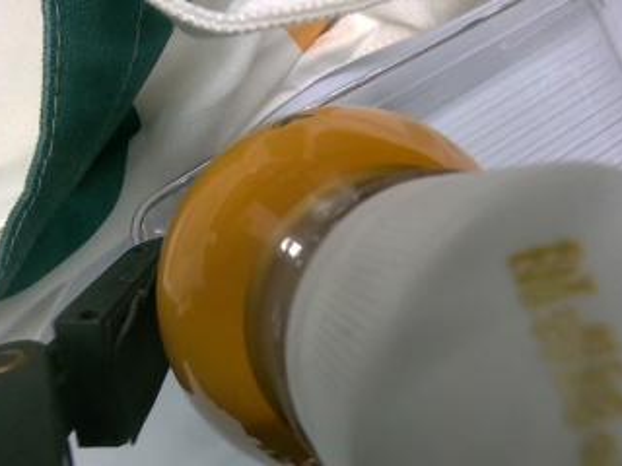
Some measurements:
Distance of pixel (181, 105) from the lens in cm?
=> 13.9 cm
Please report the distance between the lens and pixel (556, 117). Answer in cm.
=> 22.3 cm
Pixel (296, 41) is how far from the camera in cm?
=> 17.6 cm
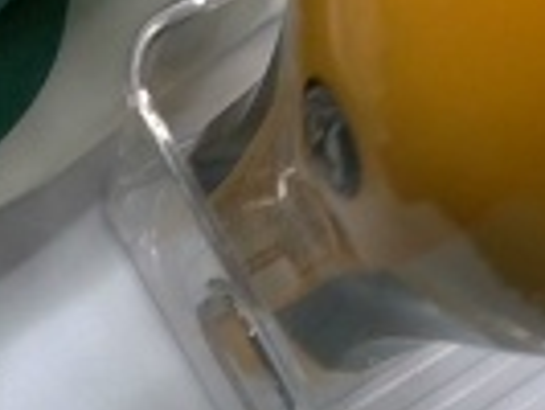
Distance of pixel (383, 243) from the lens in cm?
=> 8.3 cm
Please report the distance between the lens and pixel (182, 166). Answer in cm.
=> 12.1 cm
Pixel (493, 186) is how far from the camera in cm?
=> 7.0 cm
